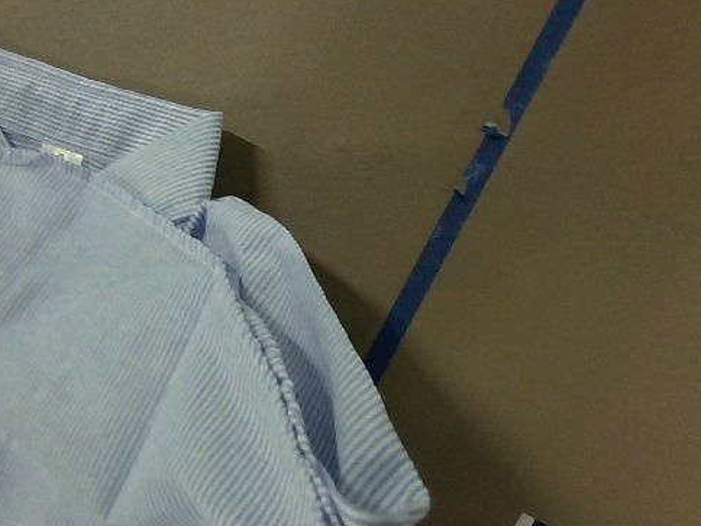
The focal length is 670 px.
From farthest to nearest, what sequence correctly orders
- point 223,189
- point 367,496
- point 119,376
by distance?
point 223,189 → point 119,376 → point 367,496

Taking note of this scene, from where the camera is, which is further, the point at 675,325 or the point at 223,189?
the point at 223,189

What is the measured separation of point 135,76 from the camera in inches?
12.28

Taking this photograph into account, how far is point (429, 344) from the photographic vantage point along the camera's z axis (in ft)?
0.96

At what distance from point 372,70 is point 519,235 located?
3.81 inches

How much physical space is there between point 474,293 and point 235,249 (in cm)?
10.5

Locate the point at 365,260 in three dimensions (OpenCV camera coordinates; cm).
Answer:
(0.7, -0.1, 29.7)

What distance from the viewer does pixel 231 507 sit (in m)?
0.21

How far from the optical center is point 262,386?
215mm

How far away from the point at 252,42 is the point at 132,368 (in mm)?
160

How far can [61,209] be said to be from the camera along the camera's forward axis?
0.857 feet

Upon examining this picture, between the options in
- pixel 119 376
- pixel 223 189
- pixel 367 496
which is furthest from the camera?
pixel 223 189

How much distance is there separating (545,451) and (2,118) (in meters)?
0.27

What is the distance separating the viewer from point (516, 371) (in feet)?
0.94

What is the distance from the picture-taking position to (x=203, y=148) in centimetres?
26.6

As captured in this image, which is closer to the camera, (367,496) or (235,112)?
(367,496)

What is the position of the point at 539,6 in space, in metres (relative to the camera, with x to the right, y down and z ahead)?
(0.080, -0.109, 0.287)

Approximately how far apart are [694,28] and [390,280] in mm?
160

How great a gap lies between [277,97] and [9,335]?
6.02 inches

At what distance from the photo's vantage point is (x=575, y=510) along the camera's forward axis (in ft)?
0.93

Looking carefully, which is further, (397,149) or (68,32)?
(68,32)

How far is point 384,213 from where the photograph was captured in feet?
0.97

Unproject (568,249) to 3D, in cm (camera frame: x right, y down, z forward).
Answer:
(9.0, -0.5, 28.3)
